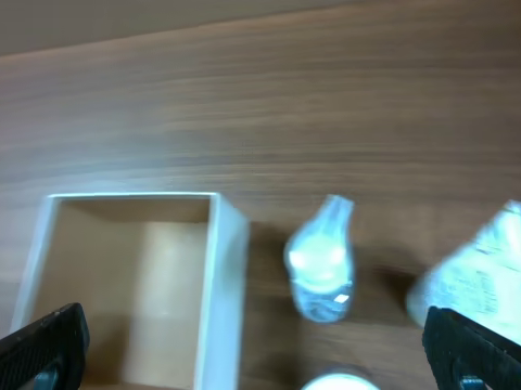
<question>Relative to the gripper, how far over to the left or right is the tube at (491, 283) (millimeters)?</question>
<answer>From here, 121 mm to the right.</answer>
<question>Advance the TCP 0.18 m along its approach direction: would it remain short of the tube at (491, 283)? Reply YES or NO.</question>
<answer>NO</answer>
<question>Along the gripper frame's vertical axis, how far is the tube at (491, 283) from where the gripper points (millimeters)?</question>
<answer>The TCP, moving up or down in the end effector's frame to center on the tube at (491, 283), needs to go 50 mm down.</answer>
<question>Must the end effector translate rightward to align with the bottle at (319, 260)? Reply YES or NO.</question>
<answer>YES</answer>
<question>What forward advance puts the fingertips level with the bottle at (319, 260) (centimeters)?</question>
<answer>It's 11.3 cm.</answer>
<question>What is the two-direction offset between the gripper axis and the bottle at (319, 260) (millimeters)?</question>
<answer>It's 34 mm to the right and 59 mm down.</answer>
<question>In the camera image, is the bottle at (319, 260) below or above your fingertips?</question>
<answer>In the camera image, the bottle at (319, 260) is above the fingertips.</answer>
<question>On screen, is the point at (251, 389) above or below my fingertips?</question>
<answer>In the image, the point at (251, 389) is below the fingertips.</answer>
